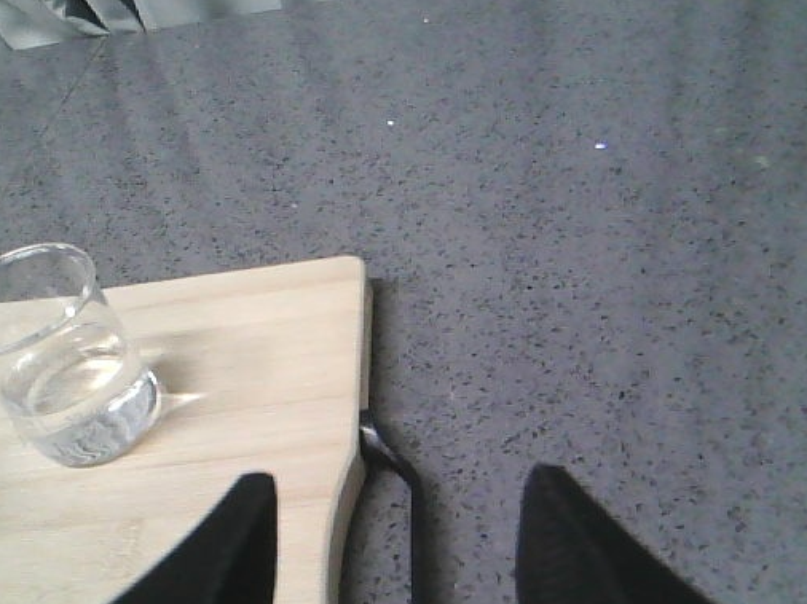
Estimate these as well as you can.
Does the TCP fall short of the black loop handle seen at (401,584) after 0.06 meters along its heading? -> yes
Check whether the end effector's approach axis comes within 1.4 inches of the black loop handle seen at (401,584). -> no
